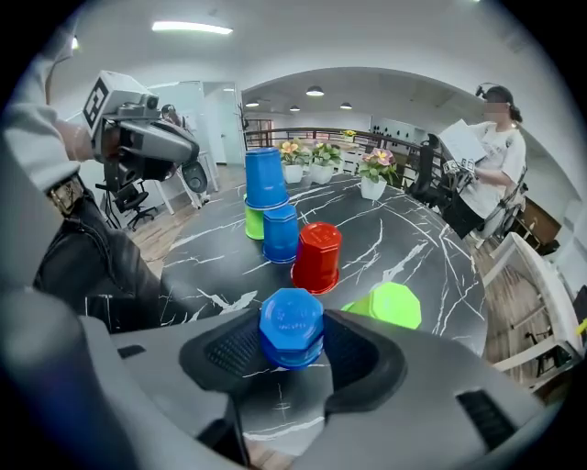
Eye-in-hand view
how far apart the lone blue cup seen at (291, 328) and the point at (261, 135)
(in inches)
160.3 in.
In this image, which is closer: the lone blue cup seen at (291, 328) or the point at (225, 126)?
The lone blue cup seen at (291, 328).
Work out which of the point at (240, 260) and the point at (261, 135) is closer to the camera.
The point at (240, 260).
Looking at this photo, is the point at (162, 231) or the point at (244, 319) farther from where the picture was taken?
The point at (162, 231).
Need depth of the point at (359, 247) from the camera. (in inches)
9.7 in.
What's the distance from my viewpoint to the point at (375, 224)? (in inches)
11.8 in.
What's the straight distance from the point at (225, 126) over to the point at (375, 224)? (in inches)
171.3 in.
